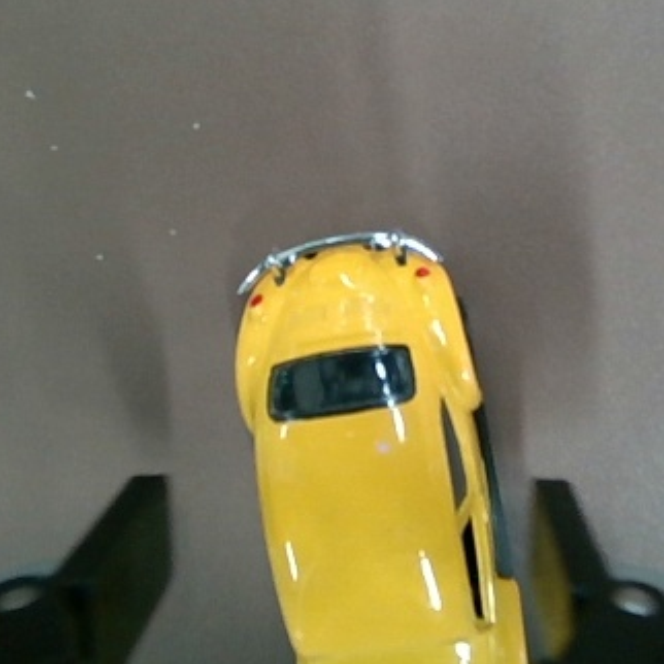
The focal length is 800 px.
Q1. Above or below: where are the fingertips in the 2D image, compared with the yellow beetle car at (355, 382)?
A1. Below

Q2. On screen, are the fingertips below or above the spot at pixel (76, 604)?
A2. Above

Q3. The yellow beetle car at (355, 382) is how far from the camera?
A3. ~5.3 in

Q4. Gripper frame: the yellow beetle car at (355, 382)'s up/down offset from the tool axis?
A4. Up 1.4 in

